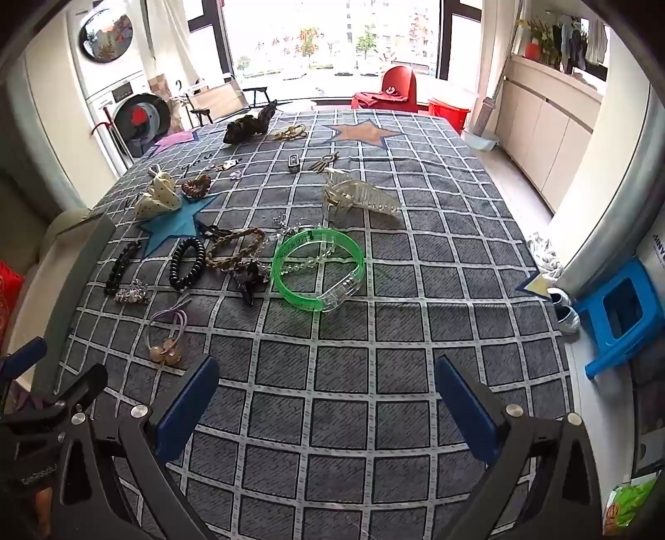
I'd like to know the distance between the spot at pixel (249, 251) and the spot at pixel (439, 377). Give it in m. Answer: 0.188 m
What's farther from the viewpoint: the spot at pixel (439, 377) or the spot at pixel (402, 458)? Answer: the spot at pixel (402, 458)
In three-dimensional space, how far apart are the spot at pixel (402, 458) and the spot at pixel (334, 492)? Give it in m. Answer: 0.049 m
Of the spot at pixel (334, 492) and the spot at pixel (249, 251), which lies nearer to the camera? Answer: the spot at pixel (334, 492)
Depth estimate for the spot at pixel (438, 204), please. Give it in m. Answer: 0.266 m
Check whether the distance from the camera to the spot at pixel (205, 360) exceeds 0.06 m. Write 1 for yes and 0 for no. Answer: 1
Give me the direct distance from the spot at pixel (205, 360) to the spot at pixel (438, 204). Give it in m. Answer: 0.278 m
